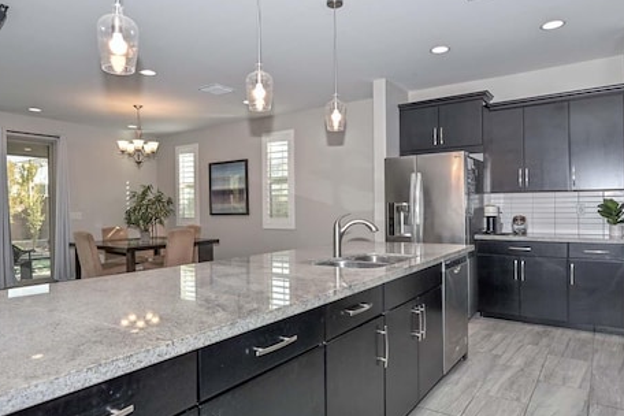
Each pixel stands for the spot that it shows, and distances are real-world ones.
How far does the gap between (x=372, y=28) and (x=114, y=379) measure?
133 inches

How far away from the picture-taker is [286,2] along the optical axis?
3109mm

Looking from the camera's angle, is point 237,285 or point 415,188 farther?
point 415,188

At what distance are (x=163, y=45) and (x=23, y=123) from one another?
13.3 ft

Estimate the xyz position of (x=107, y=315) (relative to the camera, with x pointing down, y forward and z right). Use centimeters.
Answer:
(32, 126, -60)

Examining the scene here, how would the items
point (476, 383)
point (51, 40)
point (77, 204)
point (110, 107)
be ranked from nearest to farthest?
point (476, 383) < point (51, 40) < point (110, 107) < point (77, 204)

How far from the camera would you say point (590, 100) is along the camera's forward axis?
4227 mm

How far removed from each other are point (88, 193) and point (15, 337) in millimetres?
7020

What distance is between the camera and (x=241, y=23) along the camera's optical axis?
136 inches

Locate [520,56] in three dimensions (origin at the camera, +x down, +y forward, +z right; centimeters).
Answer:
(-150, 429, 207)

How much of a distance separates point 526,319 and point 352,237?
7.84ft

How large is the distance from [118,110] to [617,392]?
6.47 m

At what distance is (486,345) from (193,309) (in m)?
3.17

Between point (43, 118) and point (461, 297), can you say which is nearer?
point (461, 297)

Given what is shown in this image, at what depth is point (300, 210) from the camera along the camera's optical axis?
6596mm

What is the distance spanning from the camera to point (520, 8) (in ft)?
10.7

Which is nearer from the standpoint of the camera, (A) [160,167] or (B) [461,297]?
(B) [461,297]

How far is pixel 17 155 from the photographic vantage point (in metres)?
6.55

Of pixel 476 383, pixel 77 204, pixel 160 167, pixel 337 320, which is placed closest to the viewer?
pixel 337 320

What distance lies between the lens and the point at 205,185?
7.84 meters

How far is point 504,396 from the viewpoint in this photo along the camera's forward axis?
108 inches

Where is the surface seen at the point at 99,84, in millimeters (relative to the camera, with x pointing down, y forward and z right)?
(-1438, 4976, -2472)

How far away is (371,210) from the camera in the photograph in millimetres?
5953
